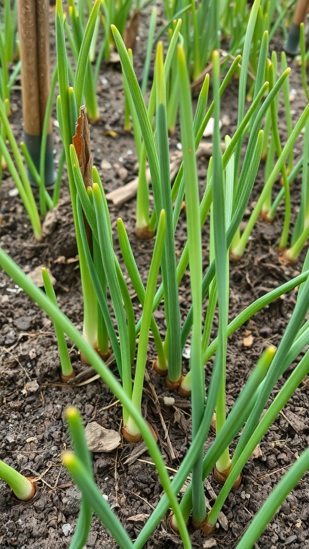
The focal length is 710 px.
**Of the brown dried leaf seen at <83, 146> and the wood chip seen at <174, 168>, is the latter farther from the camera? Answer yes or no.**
yes

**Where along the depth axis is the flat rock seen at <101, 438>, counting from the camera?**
53.5 cm

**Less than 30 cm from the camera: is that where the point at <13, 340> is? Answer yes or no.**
no

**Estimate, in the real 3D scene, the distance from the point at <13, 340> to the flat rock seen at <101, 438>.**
13.7 cm

